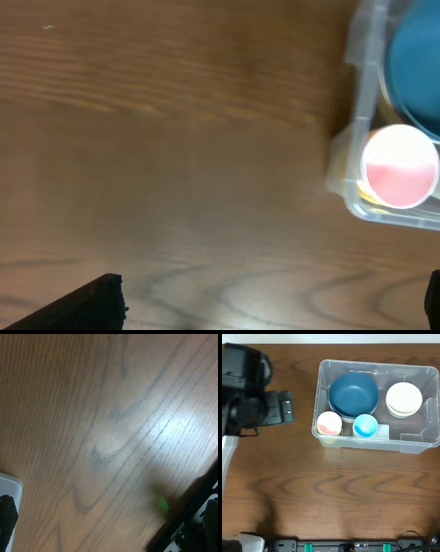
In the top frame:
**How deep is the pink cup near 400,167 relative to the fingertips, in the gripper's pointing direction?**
19.7 cm

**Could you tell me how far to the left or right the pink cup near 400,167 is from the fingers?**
12.3 cm right

